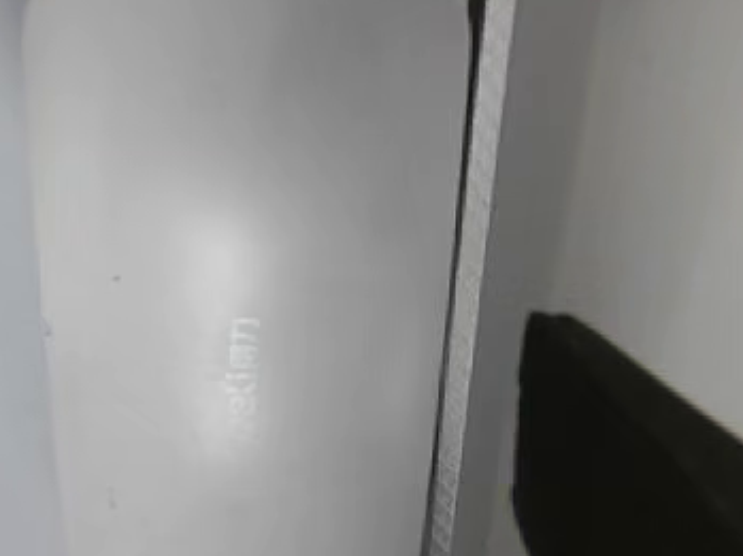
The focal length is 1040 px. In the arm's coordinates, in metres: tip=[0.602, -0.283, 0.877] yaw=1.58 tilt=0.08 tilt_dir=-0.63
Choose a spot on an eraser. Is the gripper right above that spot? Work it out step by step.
Eraser: pixel (237, 275)
Spot straight below the gripper: (227, 246)
Error right in the picture ≈ 0.002 m
Error up in the picture ≈ -0.005 m
Picture right, in the arm's axes = (cos(yaw), sin(yaw)) = (cos(1.58), sin(1.58)) = (-0.009, 1.000)
Picture up, in the arm's axes = (-sin(yaw), cos(yaw)) = (-1.000, -0.009)
Move = error right × picture right + error up × picture up = 0.002 × (-0.009, 1.000) + (-0.005) × (-1.000, -0.009) = (0.005, 0.002) m
New position = tip + move = (0.602, -0.283) + (0.005, 0.002) = (0.607, -0.281) m
Distance to move = √(0.005² + 0.002²) = 0.005 m
Lined up (within 0.02 m)? 0.005 < 0.02, so yes
